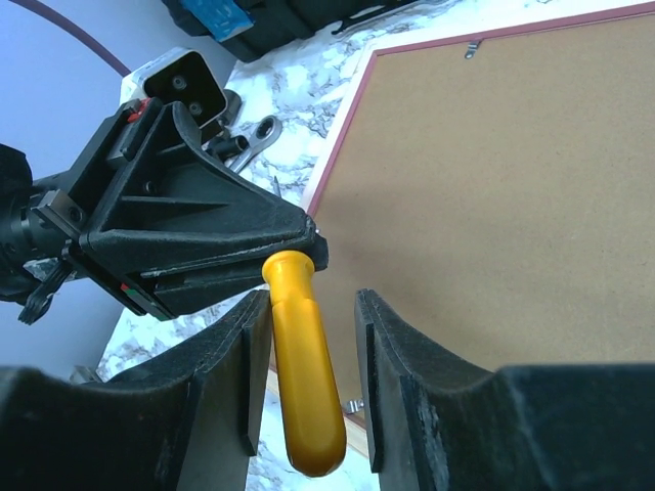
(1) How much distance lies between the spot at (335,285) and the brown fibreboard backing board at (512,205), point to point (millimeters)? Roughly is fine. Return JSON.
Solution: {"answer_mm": 144}
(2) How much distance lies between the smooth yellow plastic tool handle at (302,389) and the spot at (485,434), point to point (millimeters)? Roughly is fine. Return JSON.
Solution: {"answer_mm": 80}
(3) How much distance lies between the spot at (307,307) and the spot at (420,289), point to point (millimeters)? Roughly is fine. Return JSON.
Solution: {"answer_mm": 163}
